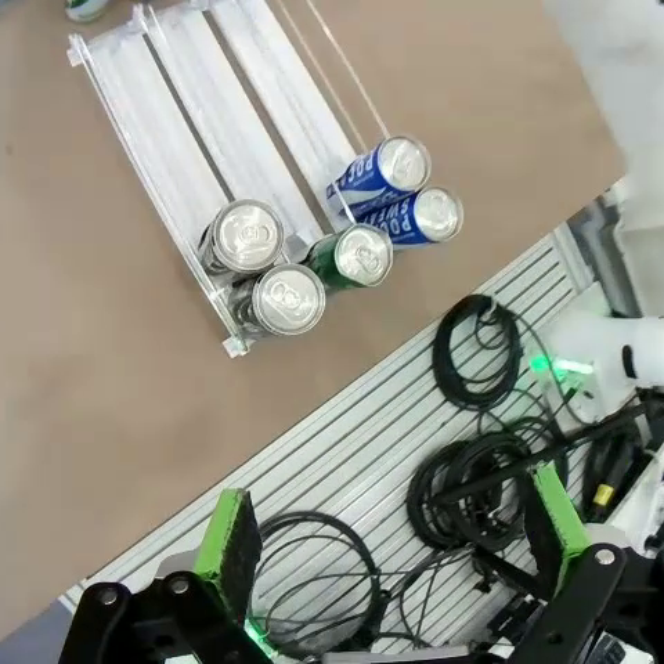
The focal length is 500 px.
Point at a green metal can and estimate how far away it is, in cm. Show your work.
Position in the image: (353, 259)
Opposite edges: (348, 228), (348, 287)
Apparent size = 287 - 228 = 59 px
True size ≈ 4.7 cm
Depth = focal length · true size / apparent size = 500 · 4.7 / 59 = 39.8 cm
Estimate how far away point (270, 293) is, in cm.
36.0
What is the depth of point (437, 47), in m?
0.596
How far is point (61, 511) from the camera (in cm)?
40.3
